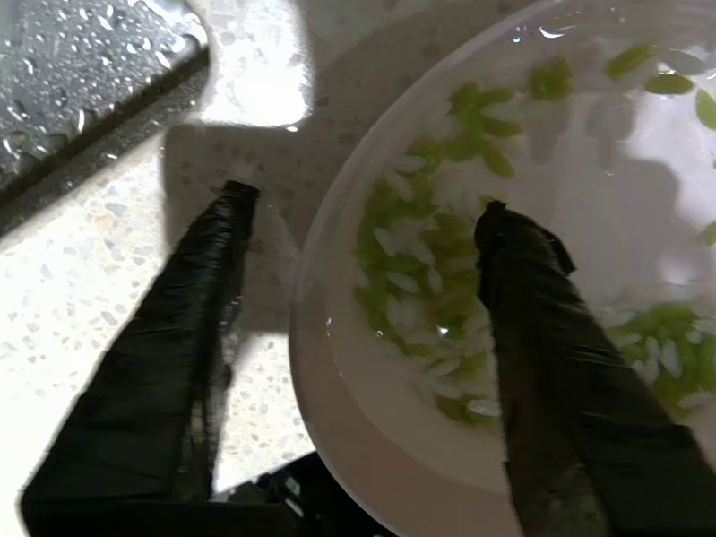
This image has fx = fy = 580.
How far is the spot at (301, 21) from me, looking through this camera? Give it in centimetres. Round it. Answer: 12 centimeters.
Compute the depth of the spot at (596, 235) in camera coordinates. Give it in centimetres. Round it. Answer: 16 centimeters.
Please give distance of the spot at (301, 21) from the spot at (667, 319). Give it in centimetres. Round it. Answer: 13 centimeters.
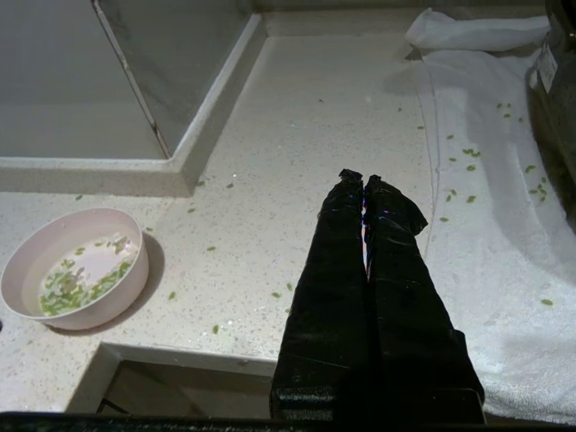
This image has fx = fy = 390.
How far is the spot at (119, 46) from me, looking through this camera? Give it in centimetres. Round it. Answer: 35 centimeters.
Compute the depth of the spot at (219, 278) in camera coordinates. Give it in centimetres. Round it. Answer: 37 centimeters.
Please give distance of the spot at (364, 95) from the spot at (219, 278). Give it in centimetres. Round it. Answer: 33 centimeters.
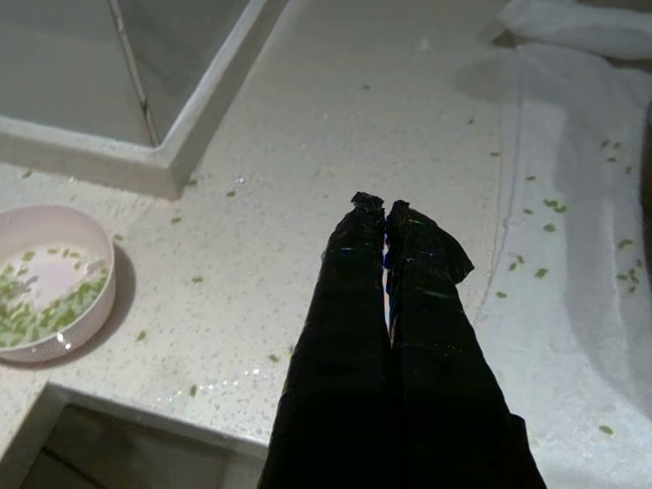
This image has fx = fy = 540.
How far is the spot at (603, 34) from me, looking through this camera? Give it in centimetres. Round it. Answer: 57 centimeters.
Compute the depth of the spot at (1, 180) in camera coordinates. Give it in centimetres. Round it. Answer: 46 centimeters.
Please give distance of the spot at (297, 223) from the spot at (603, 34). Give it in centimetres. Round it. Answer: 39 centimeters.
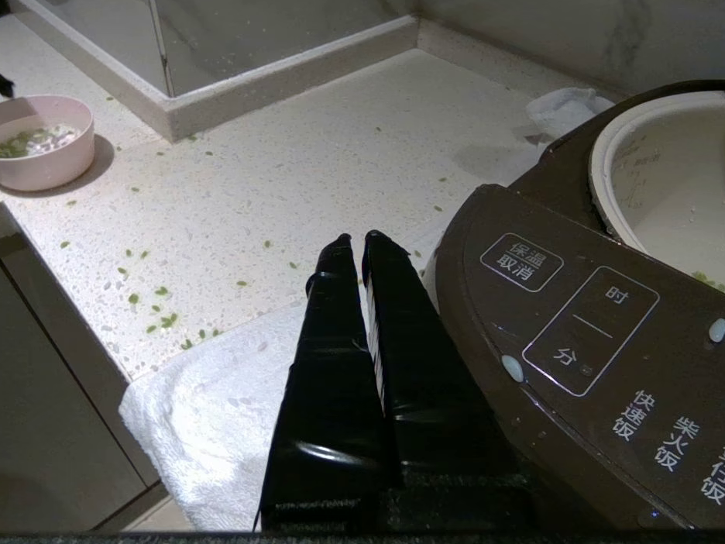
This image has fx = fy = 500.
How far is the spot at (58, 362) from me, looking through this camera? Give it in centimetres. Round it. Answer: 63 centimeters.
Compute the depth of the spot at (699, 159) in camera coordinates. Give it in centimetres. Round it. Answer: 33 centimeters.
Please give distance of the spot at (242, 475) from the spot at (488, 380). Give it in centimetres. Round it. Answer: 21 centimeters.
